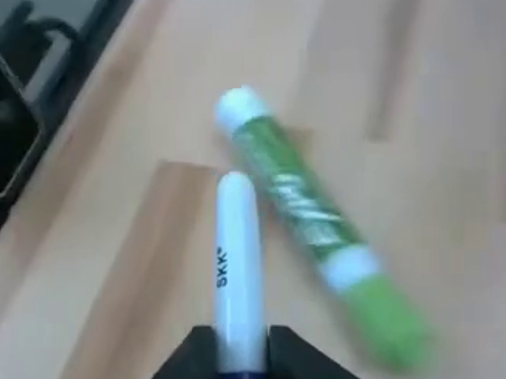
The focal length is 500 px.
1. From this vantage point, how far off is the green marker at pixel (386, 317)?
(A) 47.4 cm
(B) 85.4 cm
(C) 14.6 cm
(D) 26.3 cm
C
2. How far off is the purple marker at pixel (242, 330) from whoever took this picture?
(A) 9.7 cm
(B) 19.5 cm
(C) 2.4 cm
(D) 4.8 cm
A
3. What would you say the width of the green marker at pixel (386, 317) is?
1.6 cm
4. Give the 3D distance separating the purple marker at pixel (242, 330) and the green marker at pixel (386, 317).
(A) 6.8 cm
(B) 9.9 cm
A
